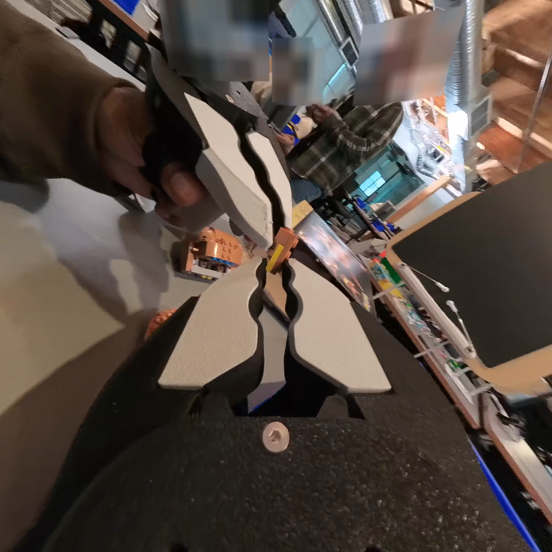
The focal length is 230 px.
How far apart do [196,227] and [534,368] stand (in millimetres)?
565

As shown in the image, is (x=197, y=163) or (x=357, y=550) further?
(x=197, y=163)

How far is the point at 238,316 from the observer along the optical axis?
0.086 meters

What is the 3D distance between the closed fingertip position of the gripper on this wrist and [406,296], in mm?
2319

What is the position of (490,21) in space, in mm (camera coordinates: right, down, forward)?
(2571, -3047, 2775)

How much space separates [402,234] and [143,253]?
524 millimetres

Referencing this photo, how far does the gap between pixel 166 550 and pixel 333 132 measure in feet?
5.662

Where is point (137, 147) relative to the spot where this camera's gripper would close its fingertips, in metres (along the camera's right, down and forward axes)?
(-0.091, -0.077, 0.009)

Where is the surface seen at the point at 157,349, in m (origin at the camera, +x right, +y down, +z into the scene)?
(-0.037, 0.023, 0.073)

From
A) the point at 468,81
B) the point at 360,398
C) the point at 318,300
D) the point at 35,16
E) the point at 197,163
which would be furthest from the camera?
the point at 468,81

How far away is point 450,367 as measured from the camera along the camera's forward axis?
157.6 cm

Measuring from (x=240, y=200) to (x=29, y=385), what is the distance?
0.557 feet

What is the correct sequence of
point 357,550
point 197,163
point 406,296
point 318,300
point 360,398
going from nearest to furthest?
point 357,550, point 360,398, point 318,300, point 197,163, point 406,296

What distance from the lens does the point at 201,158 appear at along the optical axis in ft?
0.377

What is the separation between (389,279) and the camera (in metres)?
1.681

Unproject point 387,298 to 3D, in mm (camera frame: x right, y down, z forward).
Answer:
(766, 157, 1588)

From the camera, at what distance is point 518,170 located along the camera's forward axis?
3.948 m

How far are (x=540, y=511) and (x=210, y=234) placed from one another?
202.2cm

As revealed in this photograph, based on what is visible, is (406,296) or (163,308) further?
(406,296)

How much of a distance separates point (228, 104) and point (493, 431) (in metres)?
1.829

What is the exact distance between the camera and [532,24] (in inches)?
98.94

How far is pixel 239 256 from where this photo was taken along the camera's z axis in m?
0.277

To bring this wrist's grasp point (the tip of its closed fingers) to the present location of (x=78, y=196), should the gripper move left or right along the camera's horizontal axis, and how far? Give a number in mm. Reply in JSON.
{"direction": "left", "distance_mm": 206}

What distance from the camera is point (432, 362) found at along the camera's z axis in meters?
1.390

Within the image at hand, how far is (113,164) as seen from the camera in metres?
0.182

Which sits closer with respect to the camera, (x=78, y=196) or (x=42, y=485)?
(x=42, y=485)

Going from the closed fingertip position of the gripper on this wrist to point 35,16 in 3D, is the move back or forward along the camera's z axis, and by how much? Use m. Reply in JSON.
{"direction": "forward", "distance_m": 0.242}
